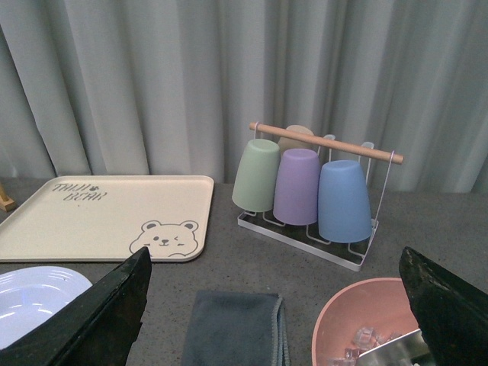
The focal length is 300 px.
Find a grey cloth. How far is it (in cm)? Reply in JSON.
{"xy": [232, 329], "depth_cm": 37.6}
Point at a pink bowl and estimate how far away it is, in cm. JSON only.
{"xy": [366, 324], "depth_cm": 34.0}
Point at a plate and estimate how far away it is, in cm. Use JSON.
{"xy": [30, 301], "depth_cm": 41.3}
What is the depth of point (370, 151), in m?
0.454
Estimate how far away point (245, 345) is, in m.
0.357
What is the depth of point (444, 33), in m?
0.544
